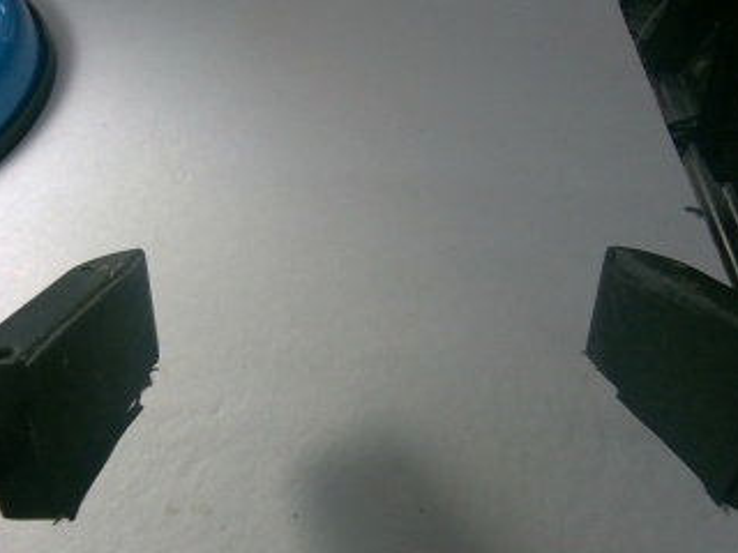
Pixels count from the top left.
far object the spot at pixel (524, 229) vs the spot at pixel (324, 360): The spot at pixel (524, 229).
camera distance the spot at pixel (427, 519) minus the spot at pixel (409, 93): -7.3cm.
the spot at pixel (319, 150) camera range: 16.6cm.
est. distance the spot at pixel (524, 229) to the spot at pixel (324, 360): 7.3cm.
